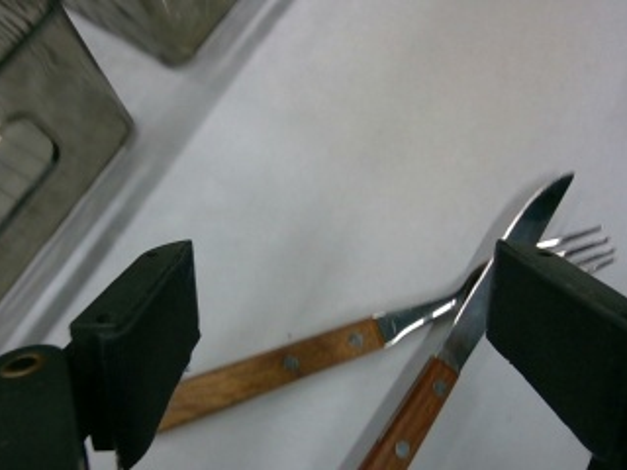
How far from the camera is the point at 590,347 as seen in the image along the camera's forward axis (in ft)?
0.23

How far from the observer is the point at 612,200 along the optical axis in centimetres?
20.3

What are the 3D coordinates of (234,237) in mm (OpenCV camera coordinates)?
(-35, 1, 187)

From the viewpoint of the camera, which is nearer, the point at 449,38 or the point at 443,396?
the point at 443,396

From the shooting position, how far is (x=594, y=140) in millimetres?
211

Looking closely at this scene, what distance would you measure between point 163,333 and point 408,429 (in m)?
0.12

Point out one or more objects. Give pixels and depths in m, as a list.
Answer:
- fork (285,363): 0.164 m

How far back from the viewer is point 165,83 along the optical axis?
20.6 centimetres

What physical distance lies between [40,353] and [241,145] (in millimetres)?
149

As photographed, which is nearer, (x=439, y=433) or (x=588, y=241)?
(x=439, y=433)

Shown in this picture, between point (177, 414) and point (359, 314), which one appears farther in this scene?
point (359, 314)

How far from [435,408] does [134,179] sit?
0.16 metres

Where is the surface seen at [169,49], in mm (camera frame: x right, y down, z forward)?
(-67, -86, 196)

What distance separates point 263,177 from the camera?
19.6 cm

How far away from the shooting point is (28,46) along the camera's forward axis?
12.3 cm

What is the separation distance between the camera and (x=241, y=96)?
0.678 feet

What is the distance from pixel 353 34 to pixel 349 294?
0.444 ft

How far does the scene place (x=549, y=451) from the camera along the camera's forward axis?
0.563 feet
